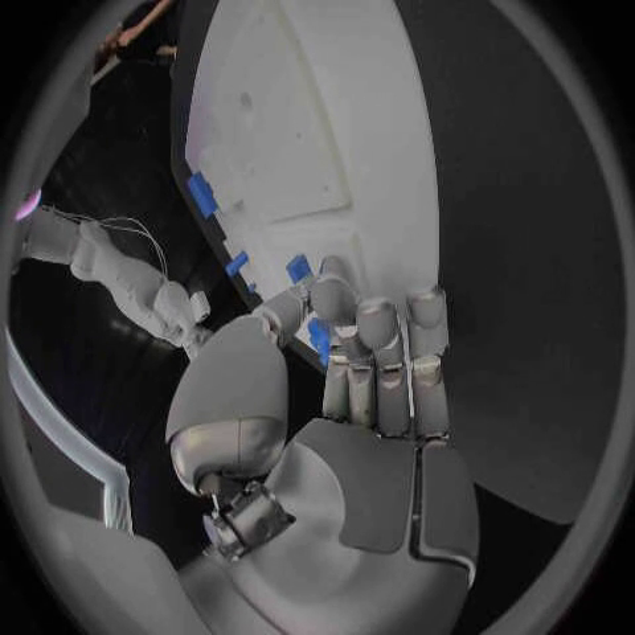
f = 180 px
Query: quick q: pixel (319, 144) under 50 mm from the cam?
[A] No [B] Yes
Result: [A]
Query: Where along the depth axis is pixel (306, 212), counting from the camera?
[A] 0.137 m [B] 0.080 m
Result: [A]
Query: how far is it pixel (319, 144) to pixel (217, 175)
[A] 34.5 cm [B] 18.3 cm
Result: [B]
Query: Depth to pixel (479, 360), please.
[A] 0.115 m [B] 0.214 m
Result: [A]
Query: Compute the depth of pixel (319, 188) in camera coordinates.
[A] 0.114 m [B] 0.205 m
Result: [A]
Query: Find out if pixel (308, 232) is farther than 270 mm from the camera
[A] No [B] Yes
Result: [A]
